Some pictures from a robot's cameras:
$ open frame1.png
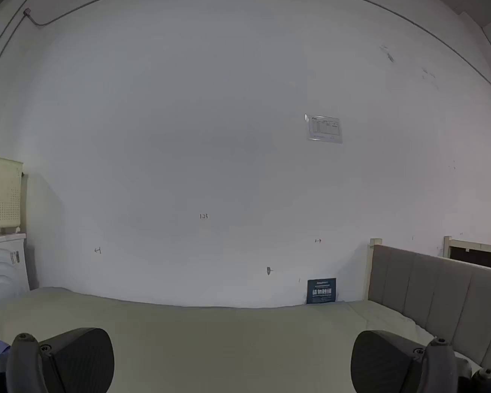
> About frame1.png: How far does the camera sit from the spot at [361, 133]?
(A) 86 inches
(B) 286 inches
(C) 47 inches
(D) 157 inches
C
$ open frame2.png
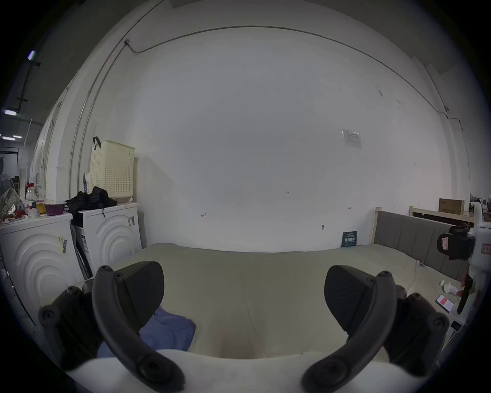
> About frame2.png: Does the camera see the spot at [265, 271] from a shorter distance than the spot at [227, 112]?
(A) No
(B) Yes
B
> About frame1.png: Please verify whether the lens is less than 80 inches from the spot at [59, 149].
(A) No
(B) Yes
B
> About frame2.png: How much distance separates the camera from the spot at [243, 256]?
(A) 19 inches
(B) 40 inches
B
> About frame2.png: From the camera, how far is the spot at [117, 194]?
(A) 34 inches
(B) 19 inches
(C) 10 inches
A
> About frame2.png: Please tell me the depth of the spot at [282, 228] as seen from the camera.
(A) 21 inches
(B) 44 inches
B
